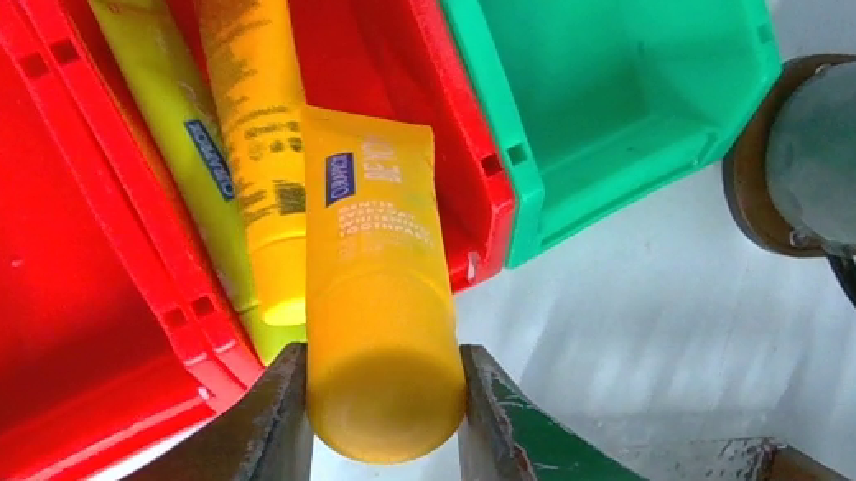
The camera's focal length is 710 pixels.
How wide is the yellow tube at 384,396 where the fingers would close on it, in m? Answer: Approximately 0.028 m.
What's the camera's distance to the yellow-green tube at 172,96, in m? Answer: Approximately 0.251 m.
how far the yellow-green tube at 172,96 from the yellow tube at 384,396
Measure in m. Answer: Approximately 0.169 m.
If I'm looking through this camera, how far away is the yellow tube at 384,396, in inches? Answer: Approximately 5.0 in.
